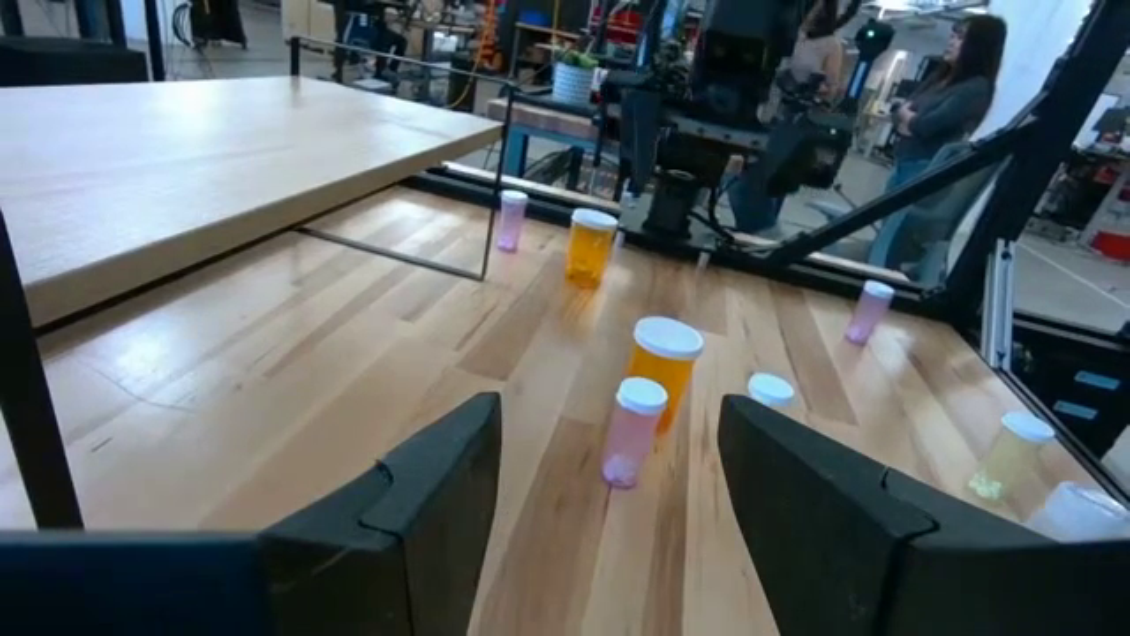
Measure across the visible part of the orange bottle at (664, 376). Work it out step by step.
Real size ≈ 3.8 cm
Edges: (629, 363), (687, 385)
Apparent size = √((687 - 629)² + (385 - 363)²) = 62 px
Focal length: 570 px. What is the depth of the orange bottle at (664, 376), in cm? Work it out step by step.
Distance from the camera = focal length × real size / apparent size = 570 × 3.8 / 62 = 34.9 cm
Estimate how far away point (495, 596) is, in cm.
25.6
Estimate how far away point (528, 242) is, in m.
0.667
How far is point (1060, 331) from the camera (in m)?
0.668
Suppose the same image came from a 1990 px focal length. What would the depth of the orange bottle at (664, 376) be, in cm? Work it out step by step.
Distance from the camera = focal length × real size / apparent size = 1990 × 3.8 / 62 = 122.0 cm
